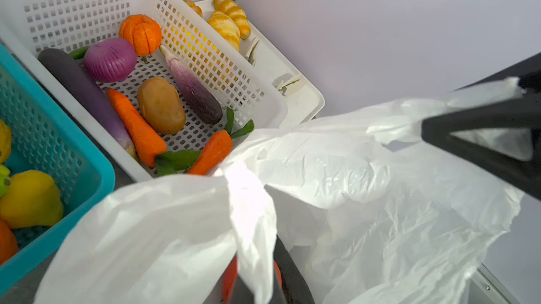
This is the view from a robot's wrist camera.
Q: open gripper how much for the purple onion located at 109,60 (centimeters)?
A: around 7.1 centimeters
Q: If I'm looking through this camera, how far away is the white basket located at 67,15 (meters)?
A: around 0.416 meters
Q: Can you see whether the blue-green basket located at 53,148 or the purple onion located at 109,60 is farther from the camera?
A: the purple onion
